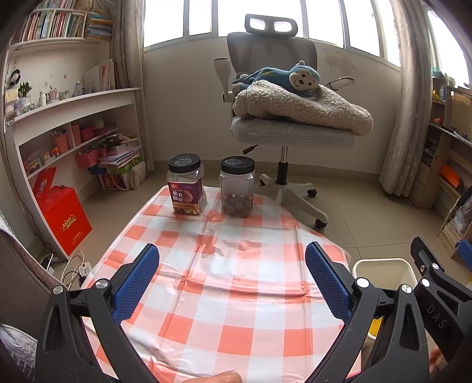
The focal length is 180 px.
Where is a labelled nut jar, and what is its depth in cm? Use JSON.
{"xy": [186, 186], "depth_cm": 49.5}
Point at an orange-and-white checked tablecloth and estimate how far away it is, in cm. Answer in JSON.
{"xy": [224, 295], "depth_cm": 32.7}
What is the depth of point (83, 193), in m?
1.120
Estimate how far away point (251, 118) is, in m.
0.579
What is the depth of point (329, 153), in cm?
126.6
